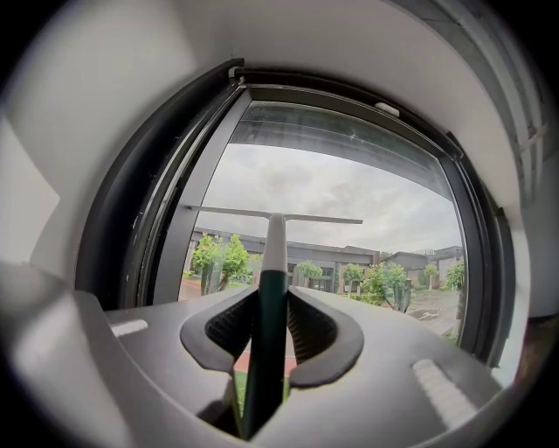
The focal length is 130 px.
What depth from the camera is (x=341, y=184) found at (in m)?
0.274

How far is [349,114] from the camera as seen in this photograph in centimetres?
30.6

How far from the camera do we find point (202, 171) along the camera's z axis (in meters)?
0.183

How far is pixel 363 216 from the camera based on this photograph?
25.9 centimetres

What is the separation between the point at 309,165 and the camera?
28.1 centimetres

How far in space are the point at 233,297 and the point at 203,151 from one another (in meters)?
0.197

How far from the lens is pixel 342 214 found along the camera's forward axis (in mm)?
260

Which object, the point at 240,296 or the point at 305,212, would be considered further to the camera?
the point at 305,212

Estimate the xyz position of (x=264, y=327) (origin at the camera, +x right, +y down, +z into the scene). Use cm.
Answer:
(-0.8, 7.1, 7.4)

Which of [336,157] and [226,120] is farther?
[336,157]

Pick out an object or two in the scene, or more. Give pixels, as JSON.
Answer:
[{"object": "window glass", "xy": [349, 184]}]

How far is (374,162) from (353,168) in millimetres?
79

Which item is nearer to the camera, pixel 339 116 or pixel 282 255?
pixel 282 255

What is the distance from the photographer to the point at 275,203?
258mm

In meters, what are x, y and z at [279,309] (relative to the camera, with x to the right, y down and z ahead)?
(0.002, 0.062, 0.083)

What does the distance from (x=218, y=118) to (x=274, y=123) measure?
0.550ft

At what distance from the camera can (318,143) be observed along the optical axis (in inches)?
11.63

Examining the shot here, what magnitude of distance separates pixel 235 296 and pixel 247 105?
432mm
